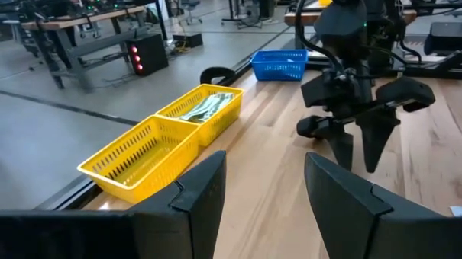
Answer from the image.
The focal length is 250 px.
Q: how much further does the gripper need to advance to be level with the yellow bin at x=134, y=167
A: 26.9 cm
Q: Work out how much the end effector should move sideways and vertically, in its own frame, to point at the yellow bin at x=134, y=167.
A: 19.9 cm left / 15.5 cm down
